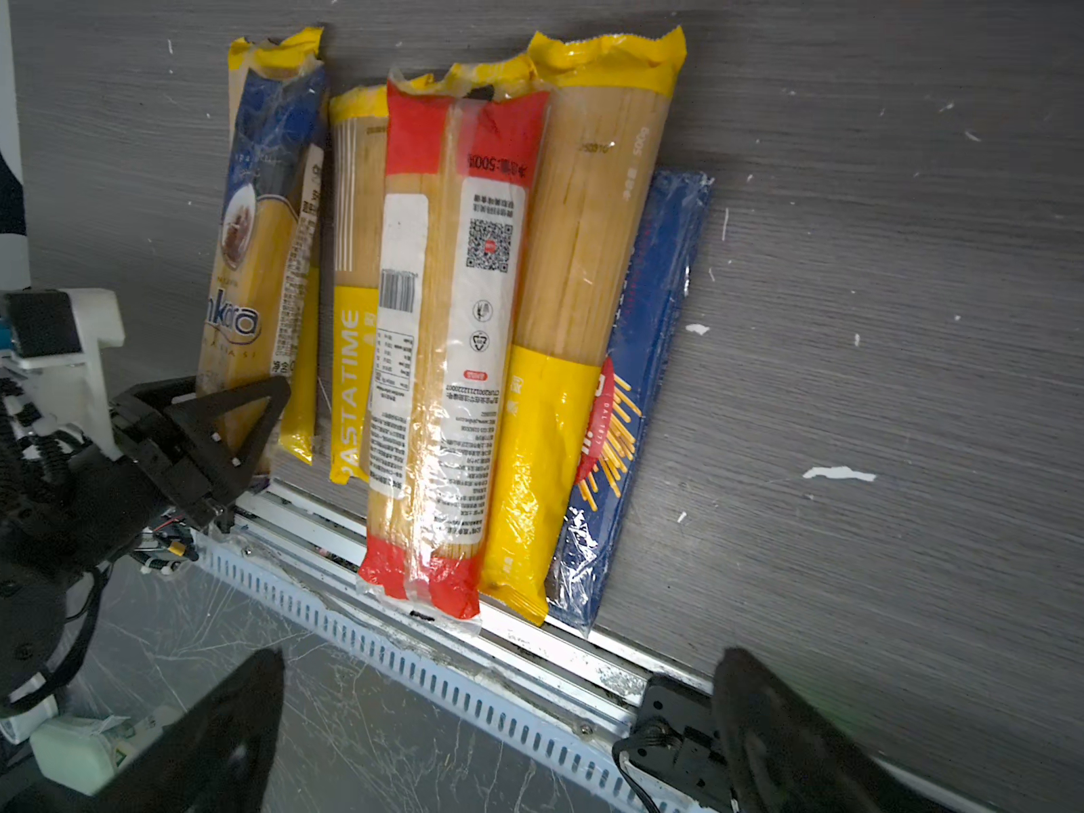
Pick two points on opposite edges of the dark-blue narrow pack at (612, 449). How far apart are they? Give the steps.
True span ≈ 26.6 cm
Edges: (566, 624), (686, 172)
Span in pixels = sqrt((686 - 566)^2 + (624 - 172)^2) = 468 px
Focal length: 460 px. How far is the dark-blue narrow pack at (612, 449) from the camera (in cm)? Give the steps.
Depth = focal length * true span / span in pixels = 460 * 26.6 / 468 = 26.1 cm
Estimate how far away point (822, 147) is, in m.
0.243
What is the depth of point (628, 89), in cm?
22.4
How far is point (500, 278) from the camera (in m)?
0.243
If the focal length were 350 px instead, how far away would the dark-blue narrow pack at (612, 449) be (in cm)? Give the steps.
Depth = focal length * true span / span in pixels = 350 * 26.6 / 468 = 19.9 cm
